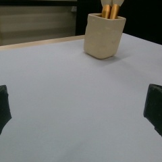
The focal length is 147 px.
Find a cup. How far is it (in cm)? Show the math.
Pixel: (104, 35)
Endpoints: (100, 59), (106, 19)
Apparent span = √((106 − 100)² + (59 − 19)²) = 40 px
Real span ≈ 10.3 cm
Distance = focal length × real span / apparent span = 147 × 10.3 / 40 = 37.9 cm
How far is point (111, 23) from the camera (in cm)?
35.4
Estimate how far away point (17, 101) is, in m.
0.243
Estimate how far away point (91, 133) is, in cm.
19.9
